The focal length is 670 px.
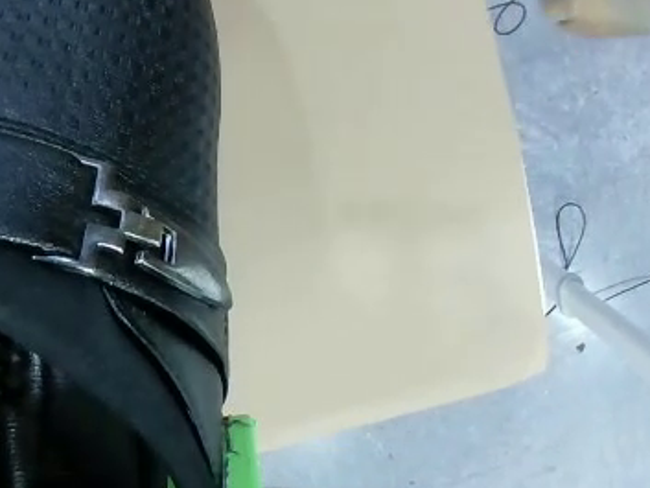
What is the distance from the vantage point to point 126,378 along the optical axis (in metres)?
0.097

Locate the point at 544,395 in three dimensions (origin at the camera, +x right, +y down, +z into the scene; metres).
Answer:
(0.513, 0.342, 1.464)

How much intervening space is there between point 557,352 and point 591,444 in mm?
296

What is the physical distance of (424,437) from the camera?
1.459m

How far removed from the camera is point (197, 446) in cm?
10.6

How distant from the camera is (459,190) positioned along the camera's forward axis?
0.403m

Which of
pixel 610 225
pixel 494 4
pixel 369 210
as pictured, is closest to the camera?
pixel 369 210

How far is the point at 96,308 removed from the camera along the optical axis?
0.315 feet

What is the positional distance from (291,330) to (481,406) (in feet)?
3.766

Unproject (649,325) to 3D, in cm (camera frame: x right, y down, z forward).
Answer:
(77.3, 18.7, 145.0)

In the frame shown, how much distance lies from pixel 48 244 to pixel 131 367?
0.023m

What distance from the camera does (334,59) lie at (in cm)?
37.5

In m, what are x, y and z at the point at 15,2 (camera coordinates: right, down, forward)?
(-0.053, -0.043, 0.102)

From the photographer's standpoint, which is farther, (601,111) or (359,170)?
(601,111)

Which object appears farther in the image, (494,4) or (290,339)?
(494,4)

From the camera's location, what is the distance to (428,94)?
38.6 centimetres

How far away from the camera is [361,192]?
39.7cm

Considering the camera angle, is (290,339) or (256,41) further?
(290,339)

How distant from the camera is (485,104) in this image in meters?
0.390

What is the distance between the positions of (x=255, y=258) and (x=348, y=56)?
0.435ft

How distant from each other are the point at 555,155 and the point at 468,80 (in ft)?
3.323

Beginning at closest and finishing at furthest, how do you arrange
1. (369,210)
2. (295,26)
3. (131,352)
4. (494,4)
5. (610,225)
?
1. (131,352)
2. (295,26)
3. (369,210)
4. (494,4)
5. (610,225)

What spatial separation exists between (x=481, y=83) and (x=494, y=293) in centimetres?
13.2
